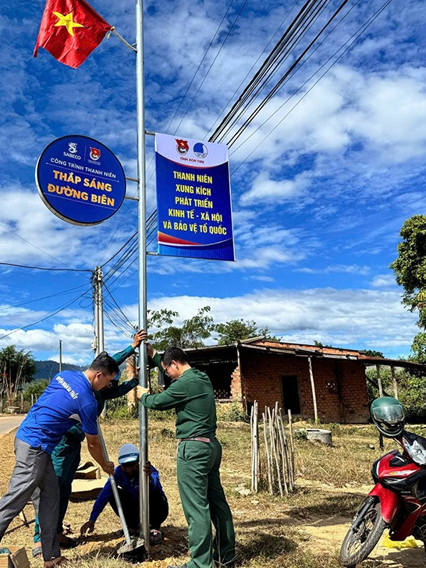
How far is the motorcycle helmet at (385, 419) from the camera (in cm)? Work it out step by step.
Edges: (388, 396), (388, 437)
Real size ≈ 35.0 cm
Size in the image = 437 - 396 = 41 px
Focal length ≈ 490 px
Distance from the camera = focal length * real size / size in the image = 490 * 35.0 / 41 = 418.3 cm
